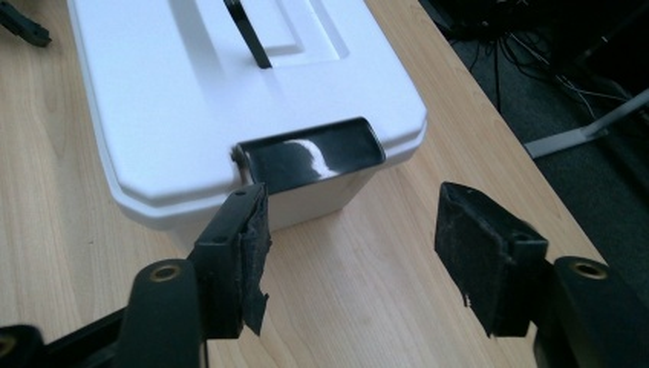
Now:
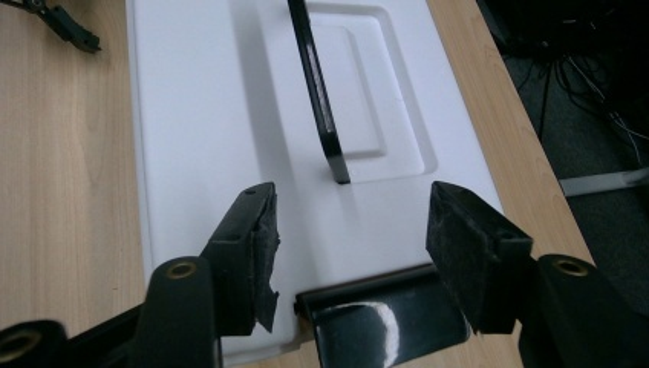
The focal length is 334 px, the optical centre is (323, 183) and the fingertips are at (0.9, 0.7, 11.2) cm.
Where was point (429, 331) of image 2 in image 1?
[349, 156]
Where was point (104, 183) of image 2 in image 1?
[69, 154]
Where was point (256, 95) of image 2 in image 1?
[182, 10]
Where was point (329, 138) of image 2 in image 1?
[235, 8]
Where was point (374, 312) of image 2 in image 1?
[297, 145]
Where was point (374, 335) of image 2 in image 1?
[299, 159]
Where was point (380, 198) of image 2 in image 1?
[300, 77]
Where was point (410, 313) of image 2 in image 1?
[330, 143]
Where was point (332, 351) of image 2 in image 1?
[263, 170]
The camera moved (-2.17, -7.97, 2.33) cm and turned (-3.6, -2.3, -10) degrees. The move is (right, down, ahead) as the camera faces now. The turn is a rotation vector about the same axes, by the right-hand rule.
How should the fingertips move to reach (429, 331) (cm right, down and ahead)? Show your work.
Same point in image 1: (349, 156)
Lens distortion: small
Without the rotation = (349, 156) rotated by (3.6, 2.3, 10) degrees = (369, 141)
Parallax in y = 141 - 331 = -190 px
Pixels from centre = 141 - 183 = -42 px
Depth = (focal length * move down - pixels from centre * move ahead) / parallax = (334 * (-7.97) - (-42) * 2.33) / (-190) = (-2661.98 - (-97.86)) / (-190) = -2564.12 / (-190) = 13.5 cm
Right of the camera = (x - centre x) * depth / focal length = (429 - 323) * 13.5 / 334 = 4.3 cm
Down from the camera = (y - centre y) * depth / focal length = (331 - 183) * 13.5 / 334 = 6.0 cm
From the fingertips = (right, down, depth) - fingertips = (4.3, 6.0, 13.5) - (0.9, 0.7, 11.2) = (3.4, 5.3, 2.3) cm
Between the fingers? no
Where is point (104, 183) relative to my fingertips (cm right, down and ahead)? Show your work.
Same point in image 1: (69, 154)
Lens distortion: small
Without the rotation = (69, 154) rotated by (3.6, 2.3, 10) degrees = (97, 92)
Parallax in y = 92 - 183 = -91 px
Pixels from centre = 92 - 183 = -91 px
Depth = (focal length * move down - pixels from centre * move ahead) / parallax = (334 * (-7.97) - (-91) * 2.33) / (-91) = (-2661.98 - (-212.03)) / (-91) = -2449.95 / (-91) = 26.9 cm
Right of the camera ~ -17.8 cm
Down from the camera ~ 0.0 cm
From the fingertips = (right, down, depth) - fingertips = (-17.8, 0.0, 26.9) - (0.9, 0.7, 11.2) = (-18.7, -0.7, 15.7) cm
Between the fingers? no
